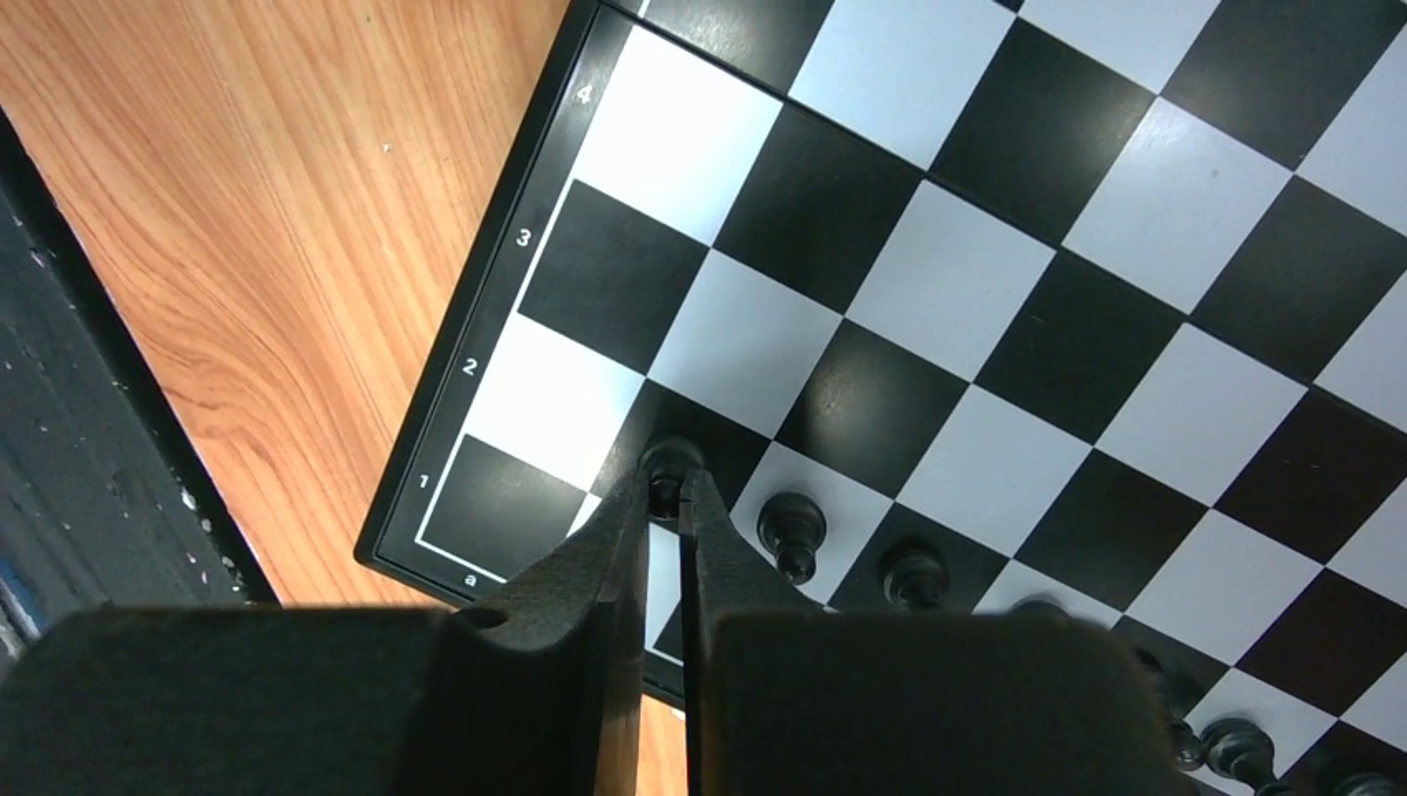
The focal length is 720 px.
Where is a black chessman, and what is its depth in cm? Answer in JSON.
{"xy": [788, 518], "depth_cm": 16.1}
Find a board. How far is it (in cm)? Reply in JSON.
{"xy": [964, 249], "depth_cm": 14.5}
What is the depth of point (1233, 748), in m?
0.171
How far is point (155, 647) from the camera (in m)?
0.032
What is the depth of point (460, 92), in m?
0.157
